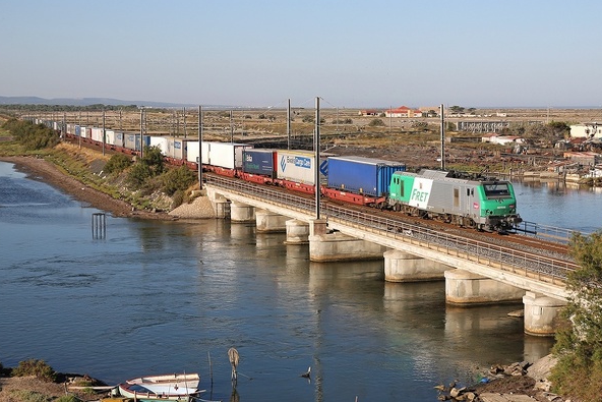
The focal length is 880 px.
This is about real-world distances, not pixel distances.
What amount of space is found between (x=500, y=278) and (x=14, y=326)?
25577 mm

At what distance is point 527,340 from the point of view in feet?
142

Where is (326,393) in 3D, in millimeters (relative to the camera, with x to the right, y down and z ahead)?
(1073, 7974, 36441)

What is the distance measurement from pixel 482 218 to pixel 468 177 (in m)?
3.48

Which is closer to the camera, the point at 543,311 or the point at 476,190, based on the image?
the point at 543,311

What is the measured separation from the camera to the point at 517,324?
153 ft

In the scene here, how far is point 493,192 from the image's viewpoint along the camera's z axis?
5478 centimetres

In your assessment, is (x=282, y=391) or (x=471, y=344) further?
(x=471, y=344)

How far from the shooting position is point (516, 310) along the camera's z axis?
49.0 meters

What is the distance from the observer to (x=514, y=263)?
4407 centimetres

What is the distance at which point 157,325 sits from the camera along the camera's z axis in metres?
47.1

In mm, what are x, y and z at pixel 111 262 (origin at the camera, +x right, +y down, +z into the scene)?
(-14276, 4595, 65666)

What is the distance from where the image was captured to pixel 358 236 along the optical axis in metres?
60.7

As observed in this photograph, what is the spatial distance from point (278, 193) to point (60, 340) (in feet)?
116

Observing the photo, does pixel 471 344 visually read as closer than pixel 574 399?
No

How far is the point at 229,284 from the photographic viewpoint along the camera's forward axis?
2277 inches

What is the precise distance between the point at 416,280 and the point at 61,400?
29392 mm

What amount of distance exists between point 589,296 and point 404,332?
13461mm

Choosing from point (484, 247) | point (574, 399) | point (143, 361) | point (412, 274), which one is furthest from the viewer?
point (412, 274)

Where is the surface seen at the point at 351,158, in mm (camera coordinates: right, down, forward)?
(4310, -3659, 75061)

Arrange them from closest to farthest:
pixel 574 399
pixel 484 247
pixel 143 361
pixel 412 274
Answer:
pixel 574 399
pixel 143 361
pixel 484 247
pixel 412 274

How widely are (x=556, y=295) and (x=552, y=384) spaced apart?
24.2 feet

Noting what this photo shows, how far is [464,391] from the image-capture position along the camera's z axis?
35609 mm
